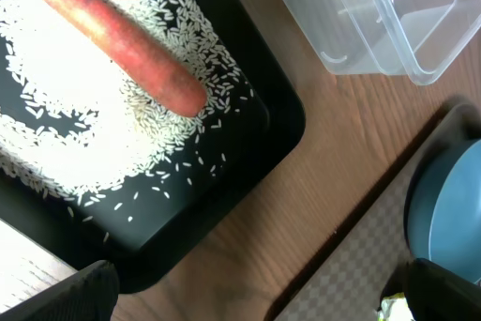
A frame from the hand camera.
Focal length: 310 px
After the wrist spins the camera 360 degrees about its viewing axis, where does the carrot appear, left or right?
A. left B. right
A.
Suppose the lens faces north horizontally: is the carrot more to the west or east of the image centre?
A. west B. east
A.
